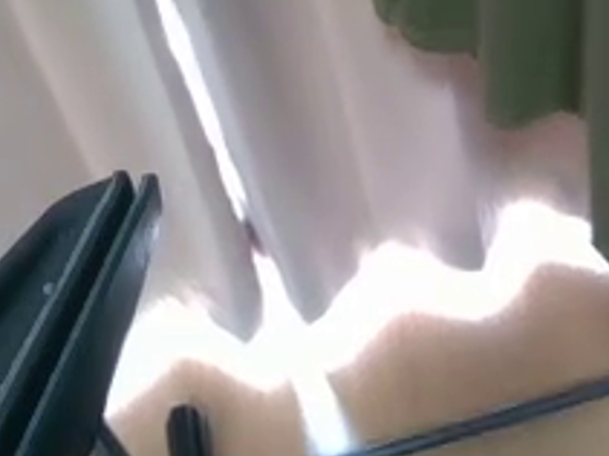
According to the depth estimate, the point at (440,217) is 97 centimeters from the camera.
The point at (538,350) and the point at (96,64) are 51 centimeters apart.
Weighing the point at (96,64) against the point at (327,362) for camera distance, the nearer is the point at (96,64).
